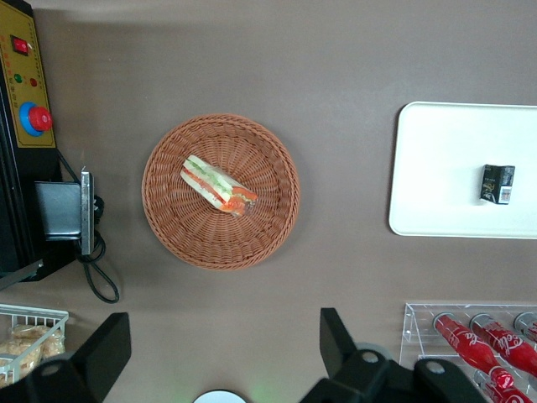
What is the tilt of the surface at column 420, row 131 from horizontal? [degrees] 0
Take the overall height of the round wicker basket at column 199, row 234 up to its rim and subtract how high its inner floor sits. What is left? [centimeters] 4.3
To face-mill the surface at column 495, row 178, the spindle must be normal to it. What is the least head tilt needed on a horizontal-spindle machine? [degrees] 2
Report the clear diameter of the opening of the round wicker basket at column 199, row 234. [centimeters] 27.4
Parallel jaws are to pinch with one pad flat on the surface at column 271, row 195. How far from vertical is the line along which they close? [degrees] 9
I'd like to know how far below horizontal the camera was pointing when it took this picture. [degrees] 80
